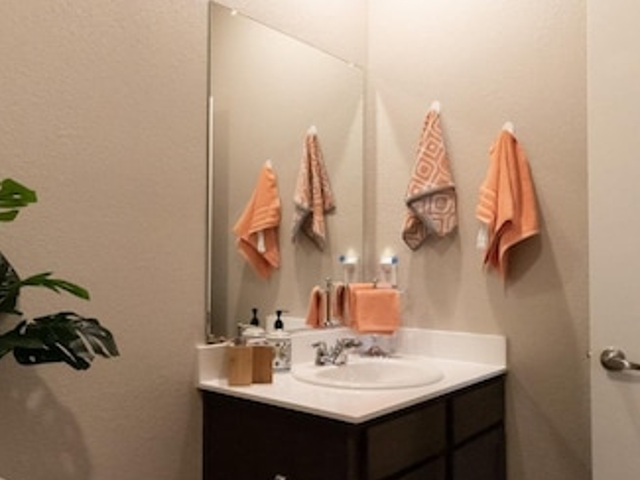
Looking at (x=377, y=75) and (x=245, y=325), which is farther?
(x=377, y=75)

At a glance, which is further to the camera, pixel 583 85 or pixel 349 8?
pixel 349 8

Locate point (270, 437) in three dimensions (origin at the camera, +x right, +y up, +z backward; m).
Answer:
(-0.14, -0.52, -1.60)

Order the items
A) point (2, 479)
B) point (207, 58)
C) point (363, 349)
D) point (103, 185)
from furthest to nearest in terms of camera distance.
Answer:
1. point (363, 349)
2. point (207, 58)
3. point (103, 185)
4. point (2, 479)

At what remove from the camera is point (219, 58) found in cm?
179

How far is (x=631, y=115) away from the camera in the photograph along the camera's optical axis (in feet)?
5.79

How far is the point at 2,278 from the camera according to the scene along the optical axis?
1102 mm

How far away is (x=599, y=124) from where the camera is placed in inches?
72.0

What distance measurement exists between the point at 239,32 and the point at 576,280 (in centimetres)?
135

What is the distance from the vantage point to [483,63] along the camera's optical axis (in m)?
2.20

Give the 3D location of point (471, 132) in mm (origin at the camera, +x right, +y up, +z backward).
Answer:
(543, 398, -2220)

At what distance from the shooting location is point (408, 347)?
7.65 feet

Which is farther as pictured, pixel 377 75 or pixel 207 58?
pixel 377 75

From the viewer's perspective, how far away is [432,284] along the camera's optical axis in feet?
7.58

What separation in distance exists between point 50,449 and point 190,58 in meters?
1.12

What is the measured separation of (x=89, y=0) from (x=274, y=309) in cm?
113

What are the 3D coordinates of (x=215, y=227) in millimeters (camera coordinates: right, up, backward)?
(-327, 42, -1798)

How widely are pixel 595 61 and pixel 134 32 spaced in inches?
53.2

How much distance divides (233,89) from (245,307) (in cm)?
71

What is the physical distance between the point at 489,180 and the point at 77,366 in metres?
1.52

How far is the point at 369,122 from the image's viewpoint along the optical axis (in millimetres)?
2484

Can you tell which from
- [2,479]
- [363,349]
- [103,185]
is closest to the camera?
[2,479]

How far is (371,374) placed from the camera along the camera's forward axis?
6.88ft
